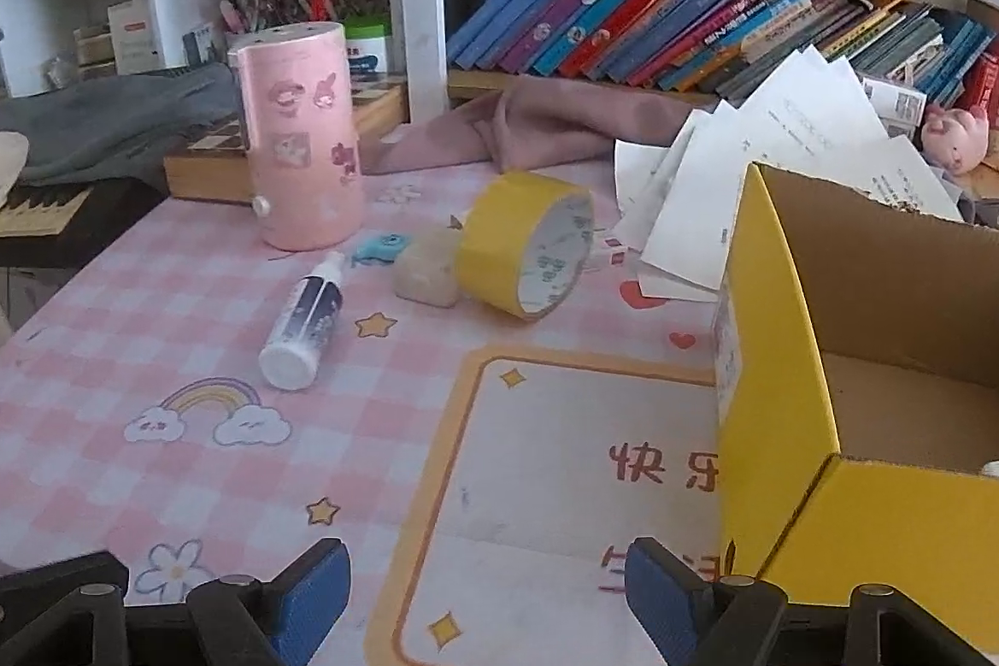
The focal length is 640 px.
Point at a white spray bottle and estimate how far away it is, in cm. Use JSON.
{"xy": [305, 324], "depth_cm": 34.7}
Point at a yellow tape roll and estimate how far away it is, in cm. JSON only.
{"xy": [527, 243], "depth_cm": 34.4}
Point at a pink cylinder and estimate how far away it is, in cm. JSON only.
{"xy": [301, 144], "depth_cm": 40.7}
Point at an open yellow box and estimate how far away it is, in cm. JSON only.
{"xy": [933, 556], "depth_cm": 17.3}
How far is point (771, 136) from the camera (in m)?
0.531
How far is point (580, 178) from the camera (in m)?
0.552
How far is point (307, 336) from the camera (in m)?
0.342
